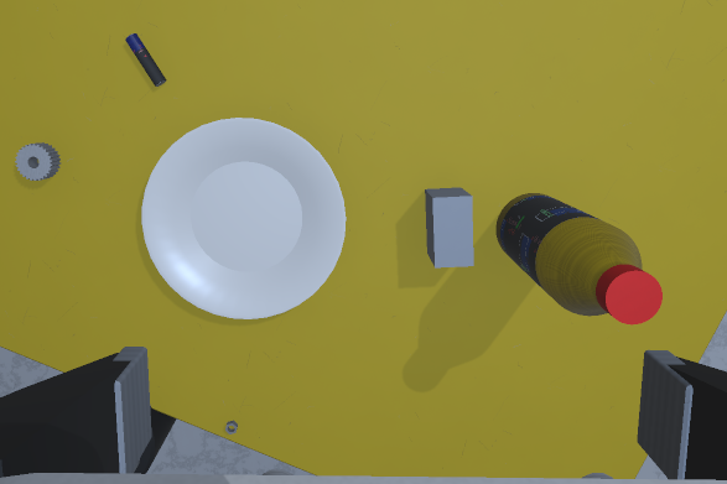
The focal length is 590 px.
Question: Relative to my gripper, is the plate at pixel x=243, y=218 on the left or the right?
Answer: Should be left.

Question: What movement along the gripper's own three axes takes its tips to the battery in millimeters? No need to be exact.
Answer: Move 168 mm left, 88 mm up and 368 mm forward.

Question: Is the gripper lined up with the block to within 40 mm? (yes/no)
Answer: no

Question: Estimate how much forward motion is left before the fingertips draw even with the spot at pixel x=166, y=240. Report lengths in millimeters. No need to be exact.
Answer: I'd say 363 mm.

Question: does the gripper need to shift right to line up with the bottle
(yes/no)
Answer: yes

